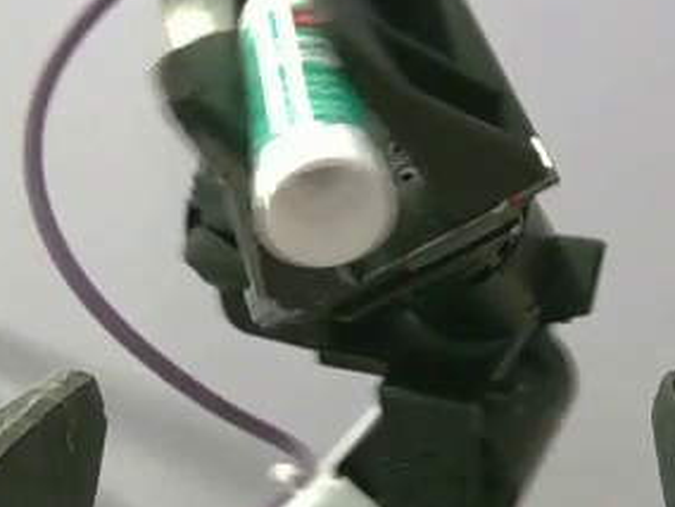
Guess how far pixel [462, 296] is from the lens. 31.7 centimeters
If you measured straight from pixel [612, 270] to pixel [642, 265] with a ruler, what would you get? 2.1 centimeters
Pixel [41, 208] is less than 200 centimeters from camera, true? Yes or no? Yes
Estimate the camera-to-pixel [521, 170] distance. 22.4 centimeters
